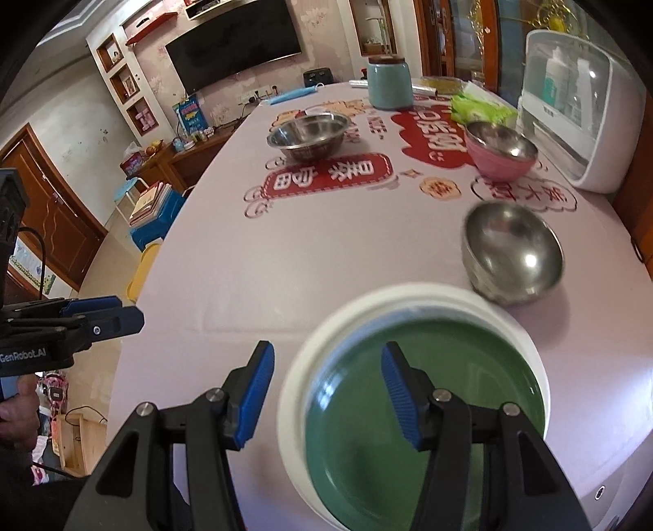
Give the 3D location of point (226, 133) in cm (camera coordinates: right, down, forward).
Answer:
(-86.4, -126.3, 173.4)

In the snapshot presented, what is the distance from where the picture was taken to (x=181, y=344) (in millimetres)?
255

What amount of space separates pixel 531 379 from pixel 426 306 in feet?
0.374

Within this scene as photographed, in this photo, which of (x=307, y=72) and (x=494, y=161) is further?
(x=307, y=72)

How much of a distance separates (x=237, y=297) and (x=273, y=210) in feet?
0.468

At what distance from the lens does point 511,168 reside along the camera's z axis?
24.4cm

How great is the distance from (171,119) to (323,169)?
2506mm

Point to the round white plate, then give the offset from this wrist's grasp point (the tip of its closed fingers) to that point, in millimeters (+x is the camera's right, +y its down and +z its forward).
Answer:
[367, 311], offset (33, -11, 83)

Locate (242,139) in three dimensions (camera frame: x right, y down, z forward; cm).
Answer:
(-22.5, -37.6, 55.5)

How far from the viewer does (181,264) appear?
332mm

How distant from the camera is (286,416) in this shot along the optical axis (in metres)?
0.175

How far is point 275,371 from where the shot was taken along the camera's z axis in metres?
0.219

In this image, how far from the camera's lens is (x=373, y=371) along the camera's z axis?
17.6 centimetres

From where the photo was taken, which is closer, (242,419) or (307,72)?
(242,419)

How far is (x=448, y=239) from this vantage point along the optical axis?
257mm

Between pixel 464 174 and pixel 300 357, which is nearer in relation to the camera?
pixel 300 357

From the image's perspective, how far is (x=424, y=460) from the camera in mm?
133

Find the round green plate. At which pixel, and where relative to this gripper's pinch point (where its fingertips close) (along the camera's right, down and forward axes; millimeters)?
(449, 368), offset (89, 28, 33)

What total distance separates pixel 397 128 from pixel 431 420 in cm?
51.7
